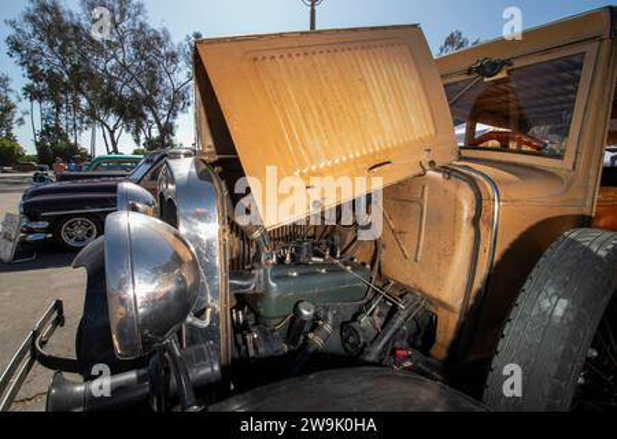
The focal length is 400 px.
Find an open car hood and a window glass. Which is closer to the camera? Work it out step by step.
Open car hood: at (324, 106), depth ≈ 142.1 cm
Window glass: at (518, 109), depth ≈ 185.9 cm
Comparison: 142.1 < 185.9
Answer: open car hood
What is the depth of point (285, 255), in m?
1.75
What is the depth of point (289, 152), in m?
1.35
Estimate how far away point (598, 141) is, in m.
1.55
